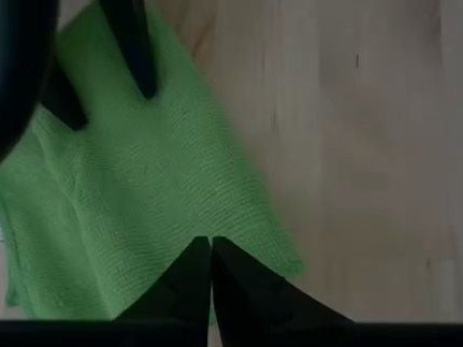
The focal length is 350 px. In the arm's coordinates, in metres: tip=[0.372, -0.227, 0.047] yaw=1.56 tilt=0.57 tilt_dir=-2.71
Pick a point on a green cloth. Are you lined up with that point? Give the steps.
Green cloth: pixel (109, 191)
Spot straight below the gripper: (236, 255)
Gap right in the image ≈ -0.060 m
Gap up in the image ≈ 0.030 m
Image right, in the arm's axes = (cos(yaw), sin(yaw)) = (cos(1.56), sin(1.56)) = (0.011, 1.000)
Image up, in the arm's axes = (-sin(yaw), cos(yaw)) = (-1.000, 0.011)
Move = gap right × image right + gap up × image up = -0.060 × (0.011, 1.000) + 0.030 × (-1.000, 0.011) = (-0.031, -0.060) m
Target = tip + move = (0.372, -0.227) + (-0.031, -0.060) = (0.341, -0.287) m
Length of the move = √((-0.031)² + (-0.060)²) = 0.068 m
Lined up (within 0.02 m)? 0.068 ≥ 0.02, so no
